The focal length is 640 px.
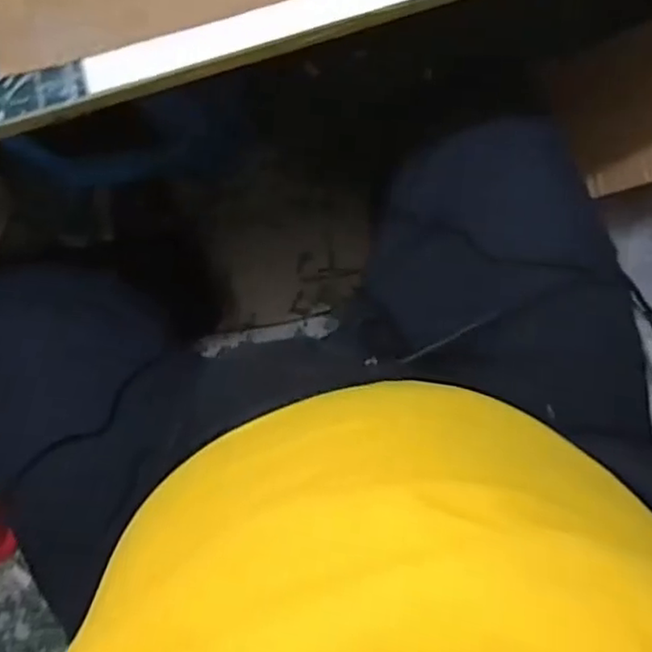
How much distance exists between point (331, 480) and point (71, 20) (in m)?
0.289

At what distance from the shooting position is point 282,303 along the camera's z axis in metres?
1.059

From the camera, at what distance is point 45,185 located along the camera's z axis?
89.6 cm

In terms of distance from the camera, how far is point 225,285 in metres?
1.047

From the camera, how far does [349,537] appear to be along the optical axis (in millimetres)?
286

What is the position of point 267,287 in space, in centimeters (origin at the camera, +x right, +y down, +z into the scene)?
(-9.7, -7.8, 105.8)

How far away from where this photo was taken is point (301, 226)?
3.410ft

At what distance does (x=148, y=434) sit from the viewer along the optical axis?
533 mm

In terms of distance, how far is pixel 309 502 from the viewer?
31.1cm

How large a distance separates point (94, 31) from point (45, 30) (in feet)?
0.095

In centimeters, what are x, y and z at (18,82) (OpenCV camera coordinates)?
(-18.0, -14.5, 34.7)

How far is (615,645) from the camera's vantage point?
0.224m

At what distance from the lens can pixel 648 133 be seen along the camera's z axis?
2.123ft

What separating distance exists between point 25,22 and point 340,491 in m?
0.307

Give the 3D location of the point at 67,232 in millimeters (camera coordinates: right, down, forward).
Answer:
(-393, -153, 954)

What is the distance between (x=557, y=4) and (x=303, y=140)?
47.8 centimetres
